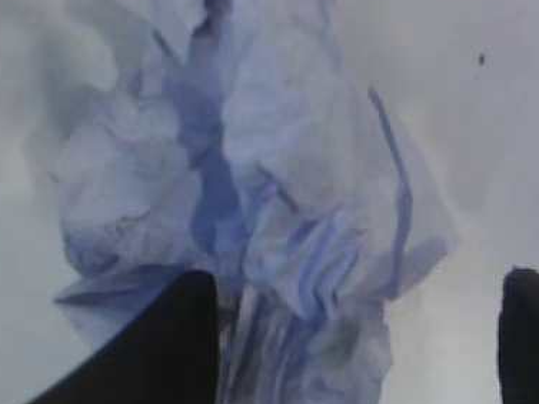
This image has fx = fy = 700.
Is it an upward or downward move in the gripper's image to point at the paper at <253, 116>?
Up
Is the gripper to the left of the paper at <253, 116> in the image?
Nope
